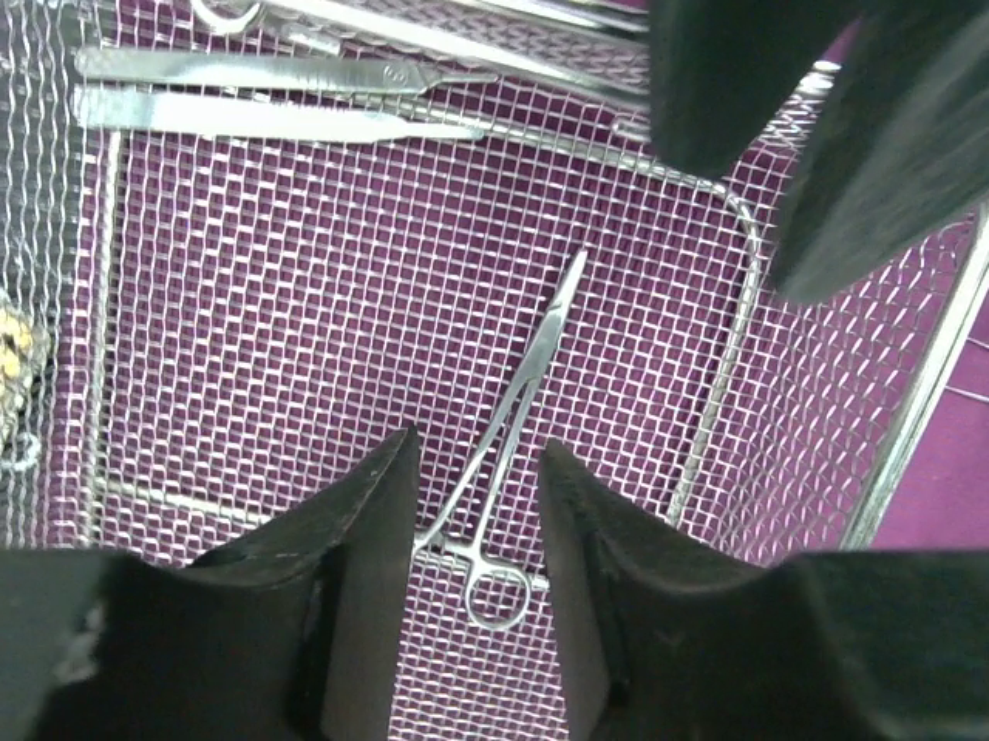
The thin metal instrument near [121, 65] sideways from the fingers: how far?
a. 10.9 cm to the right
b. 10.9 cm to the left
b
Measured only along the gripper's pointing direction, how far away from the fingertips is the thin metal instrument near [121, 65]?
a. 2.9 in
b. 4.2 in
b
